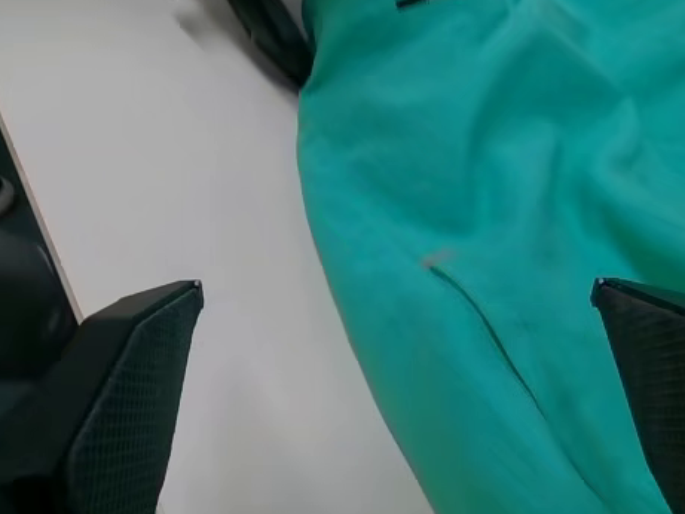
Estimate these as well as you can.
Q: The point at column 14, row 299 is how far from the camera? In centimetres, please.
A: 37.5 centimetres
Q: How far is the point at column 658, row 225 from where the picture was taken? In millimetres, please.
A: 189 millimetres
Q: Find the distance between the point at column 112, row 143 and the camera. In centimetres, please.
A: 23.2 centimetres
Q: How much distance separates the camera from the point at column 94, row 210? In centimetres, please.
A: 21.7 centimetres
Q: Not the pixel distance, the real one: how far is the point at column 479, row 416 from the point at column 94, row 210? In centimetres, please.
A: 15.5 centimetres
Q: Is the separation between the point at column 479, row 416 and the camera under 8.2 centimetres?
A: No
